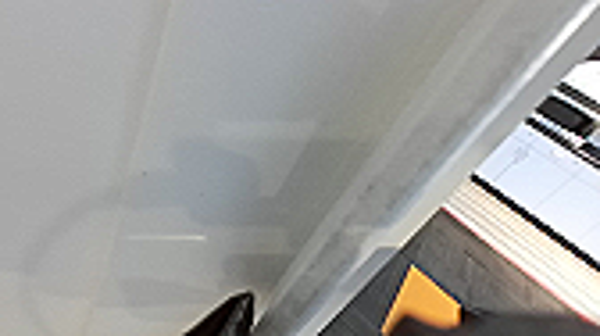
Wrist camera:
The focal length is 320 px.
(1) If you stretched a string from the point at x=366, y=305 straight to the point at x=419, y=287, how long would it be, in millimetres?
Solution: 350 mm.
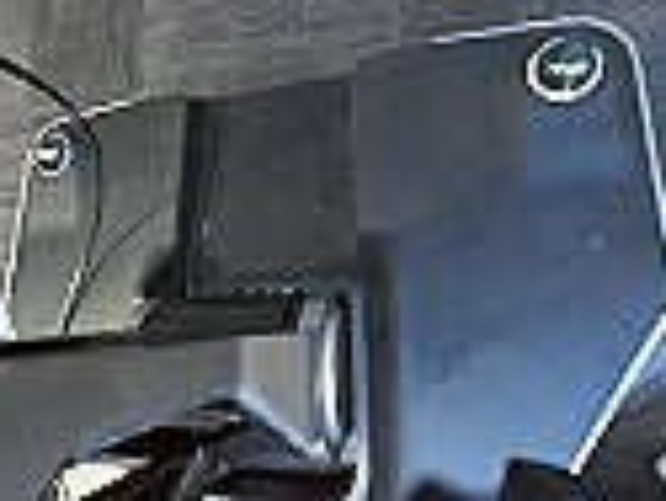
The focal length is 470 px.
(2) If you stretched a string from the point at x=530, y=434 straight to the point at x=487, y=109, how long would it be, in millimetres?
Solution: 273 mm.
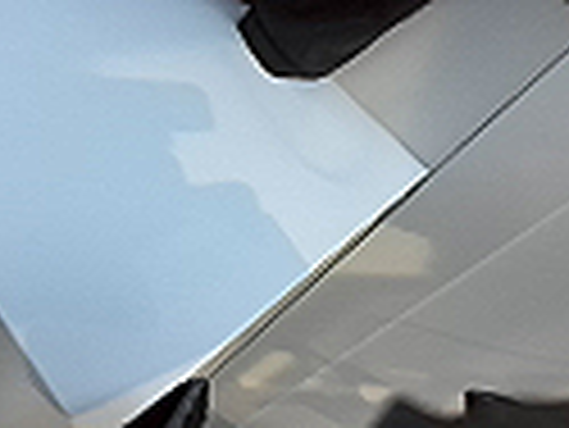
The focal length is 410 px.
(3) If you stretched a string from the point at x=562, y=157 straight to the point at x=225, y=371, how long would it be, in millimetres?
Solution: 607 mm.
